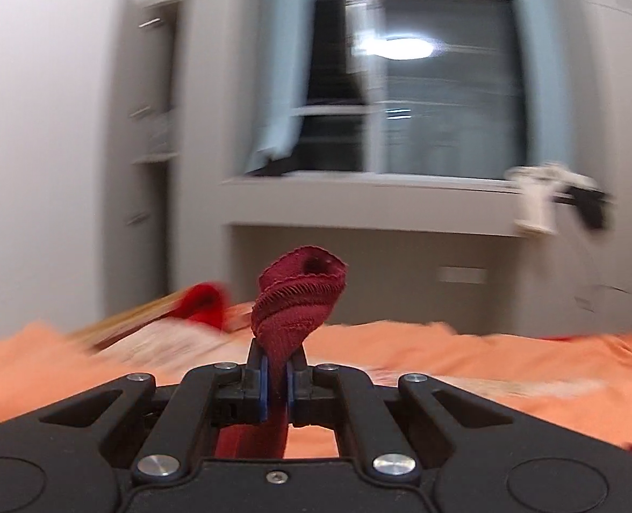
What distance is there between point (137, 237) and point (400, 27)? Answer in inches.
approx 81.8in

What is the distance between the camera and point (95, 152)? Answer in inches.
About 63.0in.

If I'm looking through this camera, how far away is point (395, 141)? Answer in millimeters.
Point (395, 141) sits about 2404mm away.

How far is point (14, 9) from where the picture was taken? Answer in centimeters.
It's about 99.1cm away.

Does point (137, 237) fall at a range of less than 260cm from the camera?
Yes

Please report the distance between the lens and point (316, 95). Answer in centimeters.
Close to 233.6cm.

